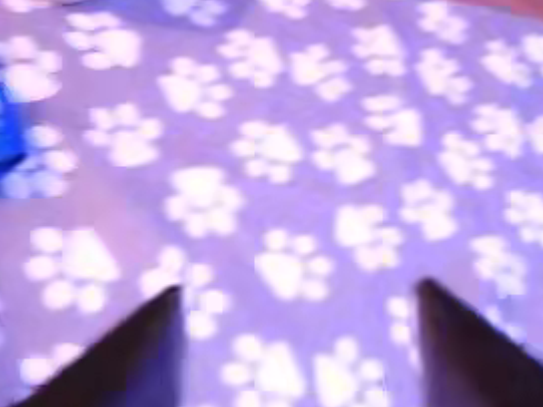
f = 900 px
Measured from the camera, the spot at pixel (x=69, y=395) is 3.8in away.
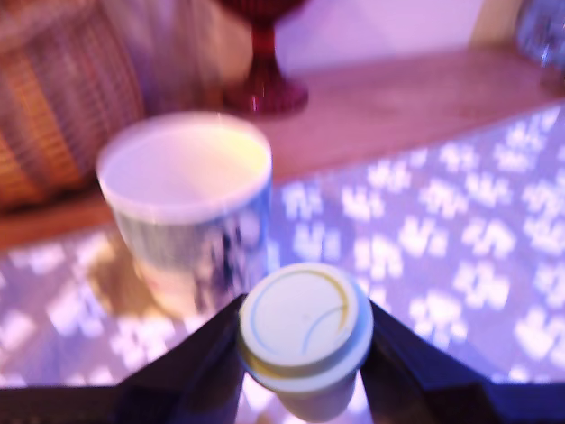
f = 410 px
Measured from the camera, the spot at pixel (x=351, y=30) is 19.2in away.
